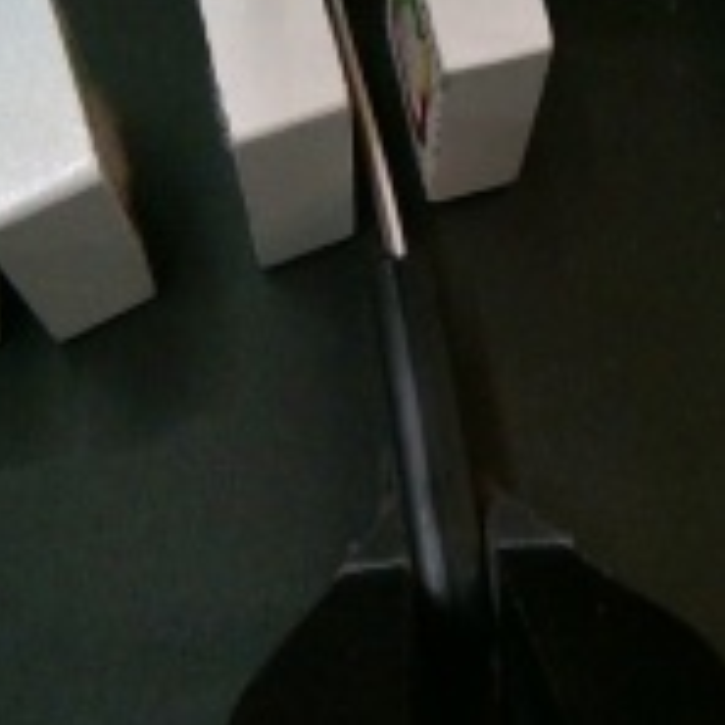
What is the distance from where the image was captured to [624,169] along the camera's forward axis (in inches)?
7.34

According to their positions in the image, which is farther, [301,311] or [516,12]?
[301,311]

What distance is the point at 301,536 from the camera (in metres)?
0.167

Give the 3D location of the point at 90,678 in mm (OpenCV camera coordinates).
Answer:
(-56, 49, 161)

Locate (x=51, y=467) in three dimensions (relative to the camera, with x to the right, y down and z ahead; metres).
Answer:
(-0.066, 0.017, 0.171)

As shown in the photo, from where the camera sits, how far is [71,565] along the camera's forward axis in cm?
16.6

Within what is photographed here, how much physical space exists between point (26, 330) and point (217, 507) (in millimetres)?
52

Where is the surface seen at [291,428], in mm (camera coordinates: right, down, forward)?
(-15, 11, 173)

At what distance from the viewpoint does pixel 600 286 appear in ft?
0.589

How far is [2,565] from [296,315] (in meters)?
0.073

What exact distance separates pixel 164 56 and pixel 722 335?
0.471ft

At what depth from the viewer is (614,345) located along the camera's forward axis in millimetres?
176

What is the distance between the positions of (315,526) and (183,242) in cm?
5.9

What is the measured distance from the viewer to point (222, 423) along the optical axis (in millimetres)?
173

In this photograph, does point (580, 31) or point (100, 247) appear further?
point (580, 31)

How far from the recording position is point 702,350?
176mm

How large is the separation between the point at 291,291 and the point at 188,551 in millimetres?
49

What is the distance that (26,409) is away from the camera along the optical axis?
17.4 cm

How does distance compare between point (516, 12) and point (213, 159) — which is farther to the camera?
point (213, 159)

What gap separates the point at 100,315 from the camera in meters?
0.176

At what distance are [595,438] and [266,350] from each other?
0.249ft
